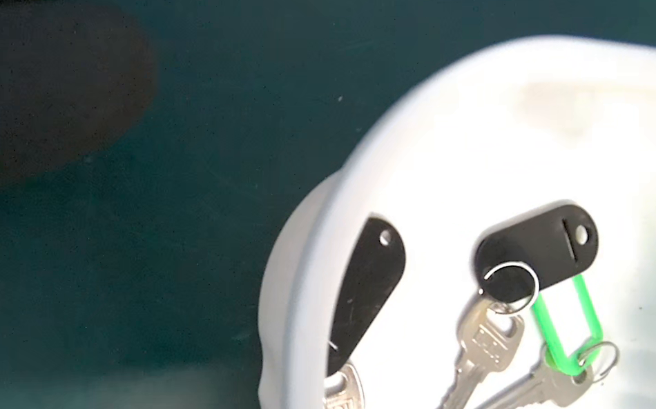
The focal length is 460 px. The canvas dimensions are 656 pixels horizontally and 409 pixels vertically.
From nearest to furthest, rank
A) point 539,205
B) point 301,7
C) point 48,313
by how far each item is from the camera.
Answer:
1. point 48,313
2. point 301,7
3. point 539,205

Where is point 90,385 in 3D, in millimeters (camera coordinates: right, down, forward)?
(-64, 46, 116)

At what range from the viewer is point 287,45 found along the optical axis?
0.131m

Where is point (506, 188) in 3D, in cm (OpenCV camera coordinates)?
(5.5, -0.3, 15.0)

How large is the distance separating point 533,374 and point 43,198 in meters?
0.158

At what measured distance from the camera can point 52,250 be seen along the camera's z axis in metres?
0.113

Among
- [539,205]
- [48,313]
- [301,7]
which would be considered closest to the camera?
[48,313]

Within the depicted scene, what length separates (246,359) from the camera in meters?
0.130

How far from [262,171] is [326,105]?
0.025m

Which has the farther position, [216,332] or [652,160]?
[652,160]

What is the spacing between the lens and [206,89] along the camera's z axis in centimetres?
12.5

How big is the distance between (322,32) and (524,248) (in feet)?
0.288

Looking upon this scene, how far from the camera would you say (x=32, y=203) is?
0.111 metres

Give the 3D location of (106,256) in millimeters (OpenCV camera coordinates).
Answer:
(-58, 13, 117)

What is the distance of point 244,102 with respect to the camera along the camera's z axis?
0.128 m

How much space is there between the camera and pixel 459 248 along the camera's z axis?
5.77 inches

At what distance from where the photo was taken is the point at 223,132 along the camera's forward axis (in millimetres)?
126

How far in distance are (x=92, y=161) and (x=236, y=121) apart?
3.8 cm

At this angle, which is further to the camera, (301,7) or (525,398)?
(525,398)

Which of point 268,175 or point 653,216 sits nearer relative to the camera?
point 268,175

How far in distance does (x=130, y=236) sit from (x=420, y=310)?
0.286ft

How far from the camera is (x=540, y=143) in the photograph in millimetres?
148

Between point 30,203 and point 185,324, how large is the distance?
0.048m
